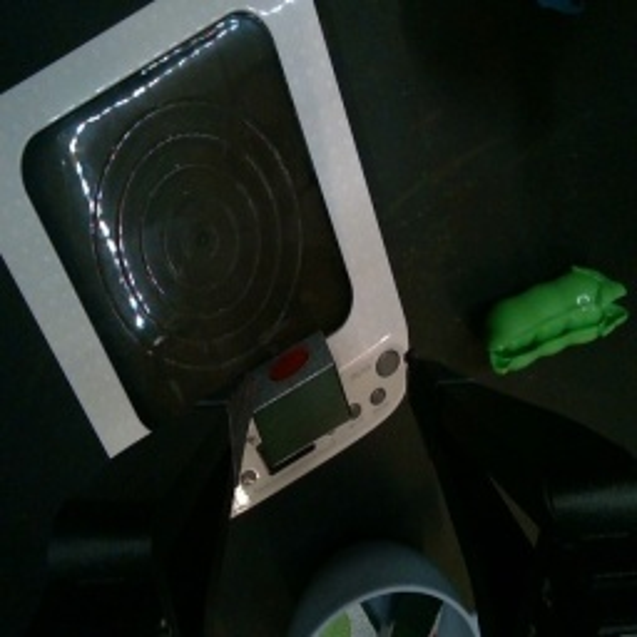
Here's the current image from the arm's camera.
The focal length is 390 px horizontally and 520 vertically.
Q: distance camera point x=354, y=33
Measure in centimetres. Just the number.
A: 16.9
